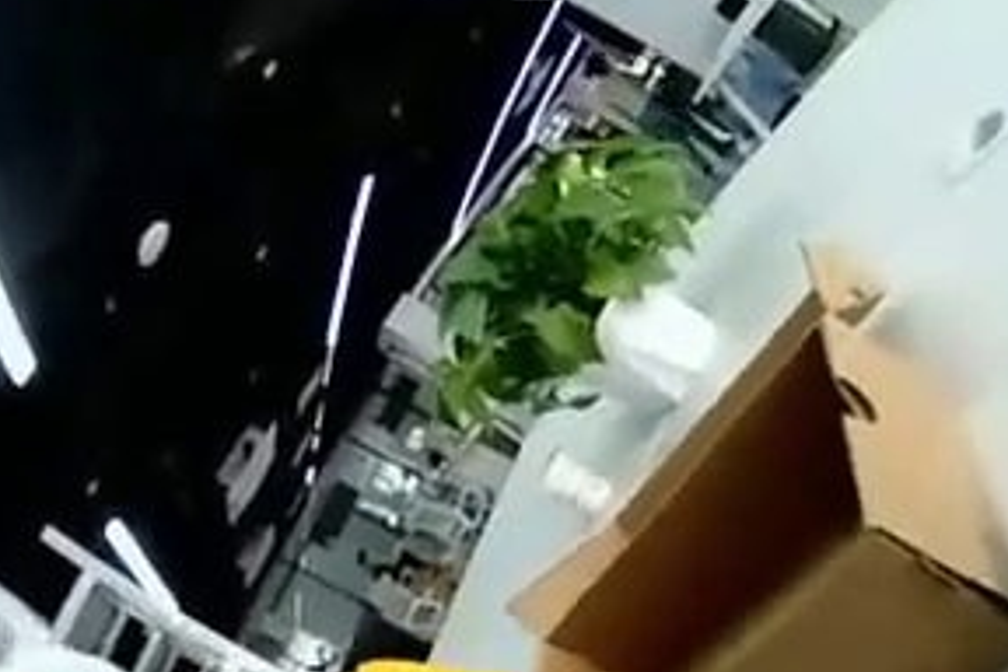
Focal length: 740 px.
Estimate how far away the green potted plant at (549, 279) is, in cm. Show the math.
Actual span ≈ 23.4 cm
Edge pixels: (443, 297), (668, 261)
Span in pixels = √((668 - 443)² + (297 - 261)²) = 228 px
Depth = focal length · actual span / span in pixels = 740 · 23.4 / 228 = 75.9 cm
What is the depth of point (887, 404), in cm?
28.3
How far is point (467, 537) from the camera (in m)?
5.597
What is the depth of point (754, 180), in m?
1.081
